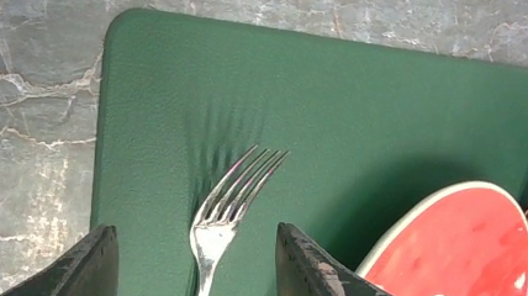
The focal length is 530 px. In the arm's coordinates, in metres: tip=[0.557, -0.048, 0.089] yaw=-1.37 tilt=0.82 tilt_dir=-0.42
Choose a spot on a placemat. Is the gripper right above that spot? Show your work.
Placemat: pixel (399, 122)
Spot straight below the gripper: (96, 179)
Gap right in the picture ≈ 0.181 m
Gap up in the picture ≈ 0.007 m
Picture right, in the arm's axes = (cos(yaw), sin(yaw)) = (cos(-1.37), sin(-1.37)) = (0.199, -0.980)
Picture up, in the arm's axes = (-sin(yaw), cos(yaw)) = (0.980, 0.199)
Move = gap right × picture right + gap up × picture up = 0.181 × (0.199, -0.980) + 0.007 × (0.980, 0.199) = (0.043, -0.176) m
Target = tip + move = (0.557, -0.048) + (0.043, -0.176) = (0.600, -0.224) m
Length of the move = √(0.043² + (-0.176)²) = 0.181 m
Lined up (within 0.02 m)? 0.181 ≥ 0.02, so no
